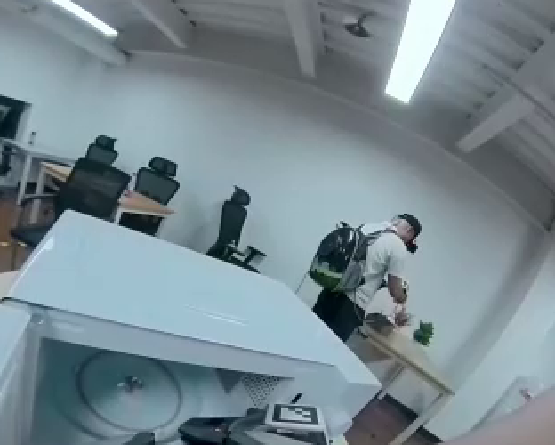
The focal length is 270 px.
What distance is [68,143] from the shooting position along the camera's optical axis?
3595mm

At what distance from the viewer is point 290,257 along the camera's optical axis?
10.156 ft

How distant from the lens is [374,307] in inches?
115.44

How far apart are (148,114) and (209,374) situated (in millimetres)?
3869

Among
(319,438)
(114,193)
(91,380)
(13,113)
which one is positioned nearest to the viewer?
(319,438)

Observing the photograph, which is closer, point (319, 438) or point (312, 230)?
point (319, 438)

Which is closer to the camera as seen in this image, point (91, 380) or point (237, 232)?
point (91, 380)

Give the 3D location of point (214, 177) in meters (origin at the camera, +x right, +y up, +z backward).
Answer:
(-0.733, 0.565, -3.281)

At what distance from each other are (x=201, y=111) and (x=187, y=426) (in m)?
3.604

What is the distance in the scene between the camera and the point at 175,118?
11.160 feet

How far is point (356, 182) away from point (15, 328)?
3123 millimetres

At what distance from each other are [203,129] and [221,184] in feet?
2.451

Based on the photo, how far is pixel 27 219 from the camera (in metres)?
2.156

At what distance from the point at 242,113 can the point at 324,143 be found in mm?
999

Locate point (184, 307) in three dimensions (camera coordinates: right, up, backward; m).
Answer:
(-0.092, -0.083, -0.250)

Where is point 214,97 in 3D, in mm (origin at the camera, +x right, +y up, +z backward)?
(-699, 1585, -3337)

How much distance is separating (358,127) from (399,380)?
276.7 cm

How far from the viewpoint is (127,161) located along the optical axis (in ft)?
11.400

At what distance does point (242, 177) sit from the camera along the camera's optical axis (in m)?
3.229

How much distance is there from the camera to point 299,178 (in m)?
3.124

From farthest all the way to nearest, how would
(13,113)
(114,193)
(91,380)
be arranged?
(13,113) > (114,193) > (91,380)

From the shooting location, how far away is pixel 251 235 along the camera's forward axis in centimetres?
317.6

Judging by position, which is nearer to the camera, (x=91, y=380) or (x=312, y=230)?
(x=91, y=380)
